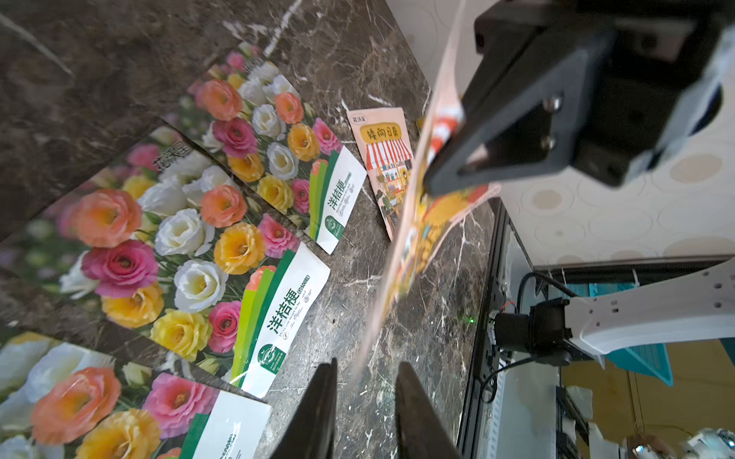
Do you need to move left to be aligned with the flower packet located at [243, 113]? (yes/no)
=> Yes.
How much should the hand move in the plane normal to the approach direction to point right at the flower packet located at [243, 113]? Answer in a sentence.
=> The sideways and vertical offset from the gripper's axis to the flower packet located at [243, 113] is 10.4 cm to the left and 7.1 cm up.
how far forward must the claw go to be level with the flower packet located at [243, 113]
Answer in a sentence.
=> Along the gripper's pointing direction, the flower packet located at [243, 113] lies ahead of the fingertips by 17.8 cm.
